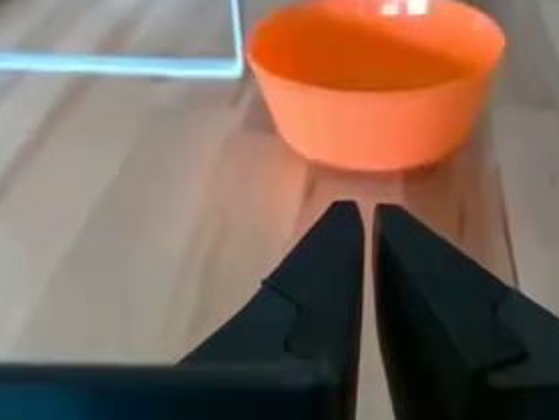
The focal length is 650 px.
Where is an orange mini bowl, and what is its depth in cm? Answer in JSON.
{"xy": [373, 59], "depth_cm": 32.9}
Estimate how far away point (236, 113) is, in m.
0.333
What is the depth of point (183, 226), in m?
0.266
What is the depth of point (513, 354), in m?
0.060
